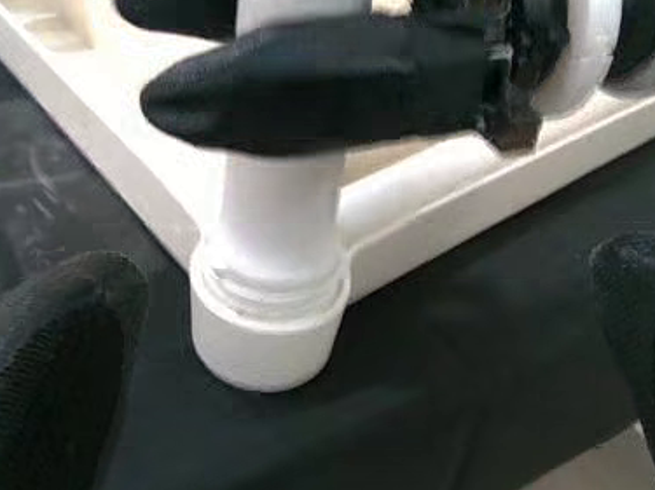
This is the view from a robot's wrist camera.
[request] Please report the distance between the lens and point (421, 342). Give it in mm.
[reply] 278
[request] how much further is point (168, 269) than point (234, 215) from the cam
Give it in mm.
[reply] 69
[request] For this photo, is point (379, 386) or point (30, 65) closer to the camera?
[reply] point (379, 386)
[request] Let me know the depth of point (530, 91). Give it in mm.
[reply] 174
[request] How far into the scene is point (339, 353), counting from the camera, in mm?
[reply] 268
